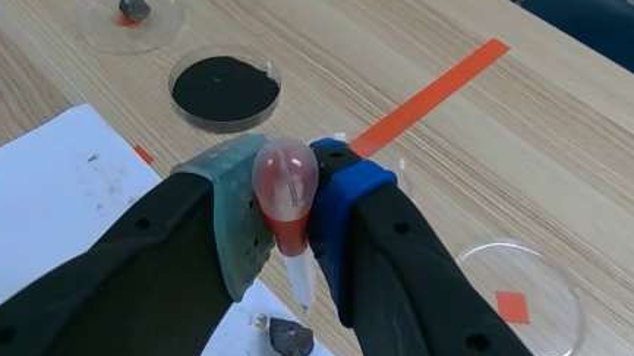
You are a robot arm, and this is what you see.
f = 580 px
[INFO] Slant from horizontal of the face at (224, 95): 2°
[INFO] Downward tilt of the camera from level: 55°
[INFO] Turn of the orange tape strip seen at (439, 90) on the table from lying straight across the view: 44°
